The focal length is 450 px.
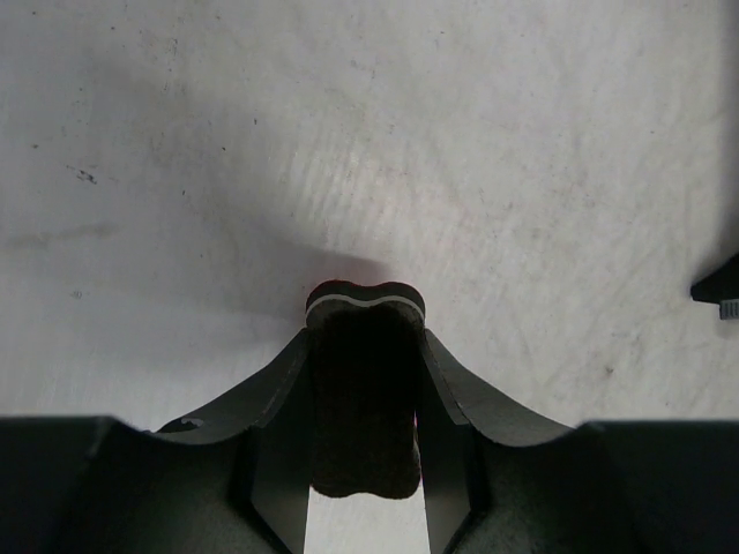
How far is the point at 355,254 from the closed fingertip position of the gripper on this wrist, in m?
0.027

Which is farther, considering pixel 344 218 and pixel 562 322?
pixel 562 322

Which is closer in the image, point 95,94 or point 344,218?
point 95,94

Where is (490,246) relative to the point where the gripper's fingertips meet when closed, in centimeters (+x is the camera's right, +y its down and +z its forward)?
(4.6, -3.1, 2.0)

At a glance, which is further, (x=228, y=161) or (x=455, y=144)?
(x=455, y=144)

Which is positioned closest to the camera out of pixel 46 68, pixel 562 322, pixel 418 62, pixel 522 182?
pixel 46 68

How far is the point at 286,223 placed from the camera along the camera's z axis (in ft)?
0.451

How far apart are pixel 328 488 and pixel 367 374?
0.040 m

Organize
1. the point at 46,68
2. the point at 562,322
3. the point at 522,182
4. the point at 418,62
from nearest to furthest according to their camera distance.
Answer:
the point at 46,68 → the point at 418,62 → the point at 522,182 → the point at 562,322

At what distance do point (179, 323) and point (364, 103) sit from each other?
0.282 ft

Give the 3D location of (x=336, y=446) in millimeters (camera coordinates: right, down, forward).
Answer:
(-11, 50, 141)

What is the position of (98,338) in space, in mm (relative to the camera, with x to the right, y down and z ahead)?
(-79, 16, 130)

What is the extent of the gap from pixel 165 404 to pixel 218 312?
1.42 inches

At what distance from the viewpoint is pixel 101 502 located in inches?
1.39

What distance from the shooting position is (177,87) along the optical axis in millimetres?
114

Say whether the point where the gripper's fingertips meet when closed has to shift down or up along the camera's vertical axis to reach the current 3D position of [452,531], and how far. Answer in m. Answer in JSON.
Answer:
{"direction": "down", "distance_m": 0.027}

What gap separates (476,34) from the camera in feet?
0.449

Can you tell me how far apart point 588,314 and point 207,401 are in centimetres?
16.6

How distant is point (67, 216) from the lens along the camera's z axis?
11.5 centimetres

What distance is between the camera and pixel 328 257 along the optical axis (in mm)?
147

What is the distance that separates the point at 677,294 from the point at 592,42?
0.457 ft

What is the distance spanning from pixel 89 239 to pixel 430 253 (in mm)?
104

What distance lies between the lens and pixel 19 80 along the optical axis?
0.102m

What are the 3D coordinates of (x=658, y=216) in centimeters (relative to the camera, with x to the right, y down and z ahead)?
(12.7, -3.0, 20.0)

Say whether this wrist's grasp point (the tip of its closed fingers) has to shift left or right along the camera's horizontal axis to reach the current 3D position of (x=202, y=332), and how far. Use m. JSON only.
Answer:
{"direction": "left", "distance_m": 0.051}

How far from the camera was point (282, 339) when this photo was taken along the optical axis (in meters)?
0.152

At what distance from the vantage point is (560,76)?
0.153 metres
